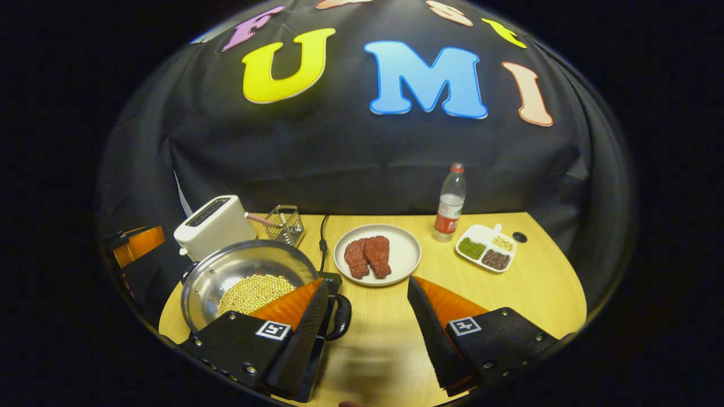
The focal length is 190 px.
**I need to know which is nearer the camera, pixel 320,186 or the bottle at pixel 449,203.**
the bottle at pixel 449,203

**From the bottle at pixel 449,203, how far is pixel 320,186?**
approximately 38.8cm

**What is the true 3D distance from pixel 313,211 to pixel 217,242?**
approximately 35.6cm

